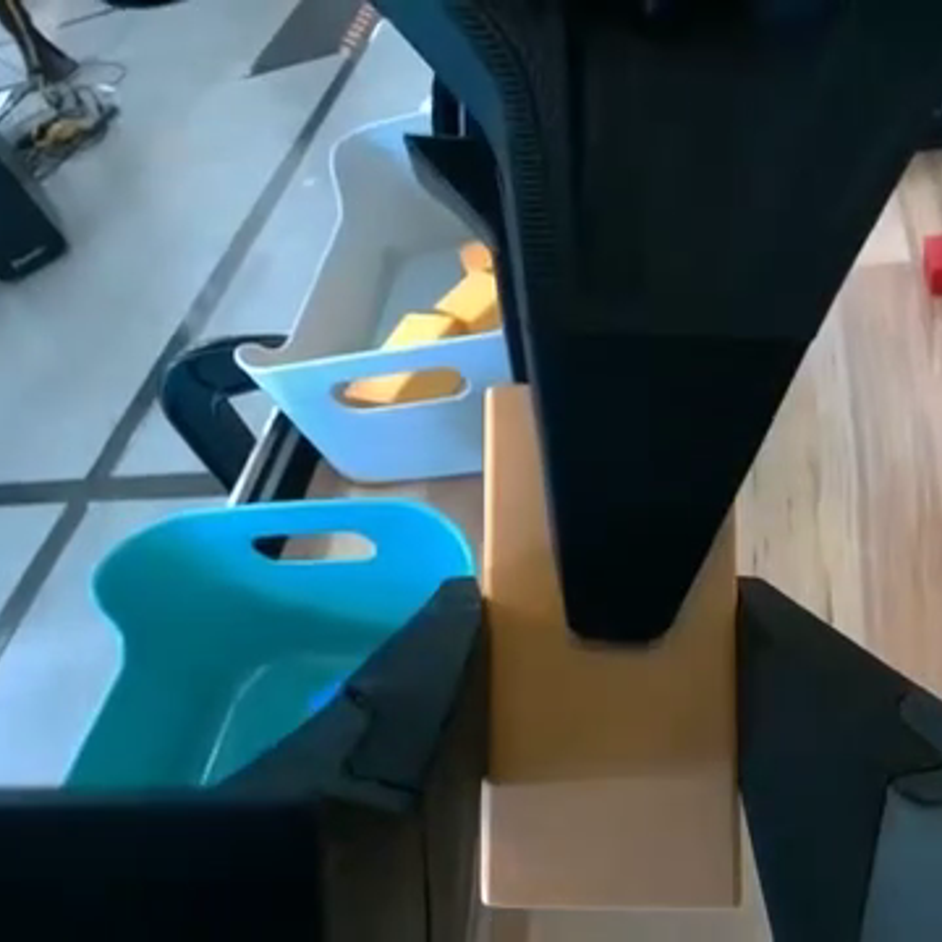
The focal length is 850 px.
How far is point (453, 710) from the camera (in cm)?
7.4
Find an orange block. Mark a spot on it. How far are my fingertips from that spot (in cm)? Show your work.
Where the fingertips would meet: pixel (607, 627), depth ~ 11.0 cm
Orange block: pixel (608, 788), depth ~ 9.0 cm
Forward = object depth - fingertip depth = 9.0 - 11.0 = -2.0 cm
Right of the fingertips ~ -0.2 cm
Down from the fingertips ~ 1.4 cm
Distance = sqrt(forward**2 + right**2 + down**2) = sqrt((-2.0)**2 + (-0.2)**2 + 1.4**2) = 2.4 cm
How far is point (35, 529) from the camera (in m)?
1.838
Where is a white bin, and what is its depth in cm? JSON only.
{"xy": [372, 393], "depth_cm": 34.7}
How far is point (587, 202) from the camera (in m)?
0.075
